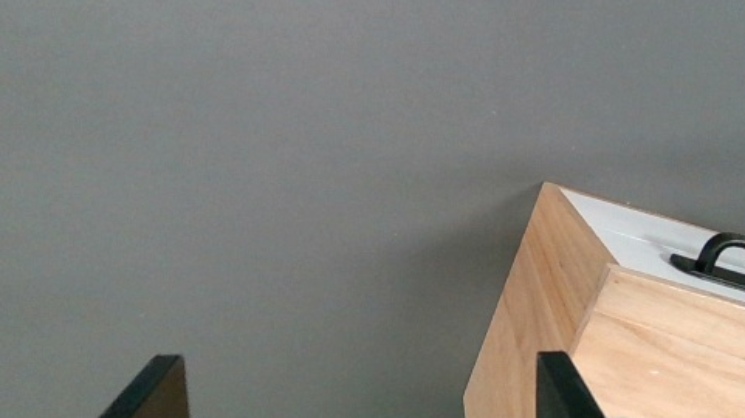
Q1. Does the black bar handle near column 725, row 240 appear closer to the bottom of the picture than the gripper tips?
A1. no

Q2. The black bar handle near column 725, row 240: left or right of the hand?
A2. right

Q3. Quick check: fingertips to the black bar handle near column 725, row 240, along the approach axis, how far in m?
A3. 0.264

